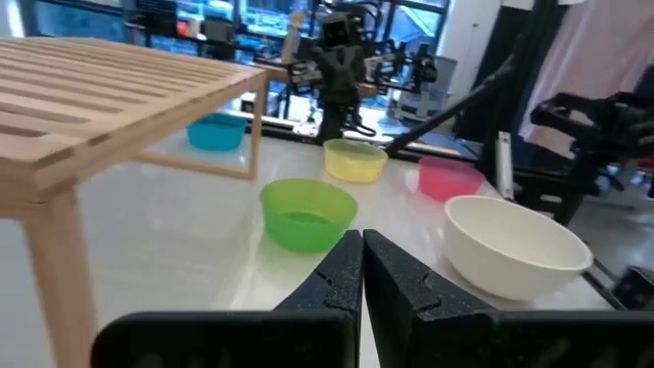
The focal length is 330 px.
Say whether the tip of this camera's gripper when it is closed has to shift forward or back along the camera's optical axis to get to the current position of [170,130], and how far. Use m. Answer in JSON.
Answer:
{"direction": "forward", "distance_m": 0.115}

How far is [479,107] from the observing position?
0.77 metres

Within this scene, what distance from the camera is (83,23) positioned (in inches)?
127.86

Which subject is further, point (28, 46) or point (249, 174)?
point (249, 174)

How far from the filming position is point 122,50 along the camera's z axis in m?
0.41

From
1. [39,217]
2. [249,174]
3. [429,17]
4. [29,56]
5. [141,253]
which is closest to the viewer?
[39,217]

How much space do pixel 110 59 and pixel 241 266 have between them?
25.7cm

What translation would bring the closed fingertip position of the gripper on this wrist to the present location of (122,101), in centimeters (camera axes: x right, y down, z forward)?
(-14.5, -7.4, 10.3)

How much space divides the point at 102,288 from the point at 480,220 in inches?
16.86

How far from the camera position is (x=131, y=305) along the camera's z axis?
280mm

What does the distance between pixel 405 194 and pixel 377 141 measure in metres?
0.22

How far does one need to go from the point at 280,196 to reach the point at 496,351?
1.339 ft

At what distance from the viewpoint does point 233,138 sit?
644 mm

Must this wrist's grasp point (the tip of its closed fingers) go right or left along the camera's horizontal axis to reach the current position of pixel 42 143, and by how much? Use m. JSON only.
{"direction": "left", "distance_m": 0.131}

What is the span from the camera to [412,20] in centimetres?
311.9

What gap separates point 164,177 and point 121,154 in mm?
353

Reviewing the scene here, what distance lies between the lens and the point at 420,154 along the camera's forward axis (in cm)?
76.5

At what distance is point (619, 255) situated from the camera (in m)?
2.15

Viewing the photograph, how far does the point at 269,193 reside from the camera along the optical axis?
1.365ft

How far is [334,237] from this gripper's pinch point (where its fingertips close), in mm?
279

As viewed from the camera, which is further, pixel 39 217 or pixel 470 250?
pixel 470 250

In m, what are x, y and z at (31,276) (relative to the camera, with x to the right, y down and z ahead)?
(-0.267, 0.080, 0.292)

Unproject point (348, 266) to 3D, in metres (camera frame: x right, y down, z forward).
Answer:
(0.004, 0.019, 0.078)

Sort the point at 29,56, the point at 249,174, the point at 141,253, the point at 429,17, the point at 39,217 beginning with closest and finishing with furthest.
1. the point at 39,217
2. the point at 29,56
3. the point at 141,253
4. the point at 249,174
5. the point at 429,17

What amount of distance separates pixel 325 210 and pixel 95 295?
0.888 ft

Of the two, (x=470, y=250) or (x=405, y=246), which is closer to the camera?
(x=470, y=250)

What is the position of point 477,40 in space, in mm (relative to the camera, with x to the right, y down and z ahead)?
(1400, -1388, 3110)
